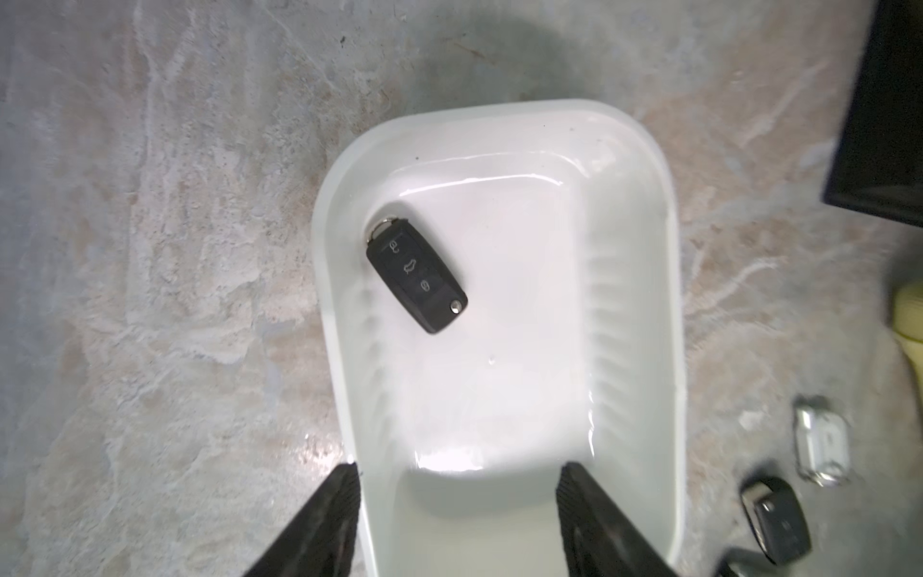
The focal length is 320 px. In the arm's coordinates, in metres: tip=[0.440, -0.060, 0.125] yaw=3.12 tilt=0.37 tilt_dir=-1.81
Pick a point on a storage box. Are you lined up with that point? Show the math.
Storage box: at (671, 299)
Spot straight below the gripper: (441, 356)
Error right in the picture: about 0.112 m
Error up in the picture: about 0.038 m
Picture right, in the arm's axes = (cos(yaw), sin(yaw)) = (cos(3.12), sin(3.12)) = (-1.000, 0.022)
Picture up, in the arm's axes = (-sin(yaw), cos(yaw)) = (-0.022, -1.000)
Move = error right * picture right + error up * picture up = 0.112 * (-1.000, 0.022) + 0.038 * (-0.022, -1.000) = (-0.113, -0.036) m
New position = tip + move = (0.440, -0.060) + (-0.113, -0.036) = (0.327, -0.096) m
Distance to move = sqrt((-0.113)^2 + (-0.036)^2) = 0.119 m
Lined up (within 0.02 m)? 0.119 >= 0.02, so no
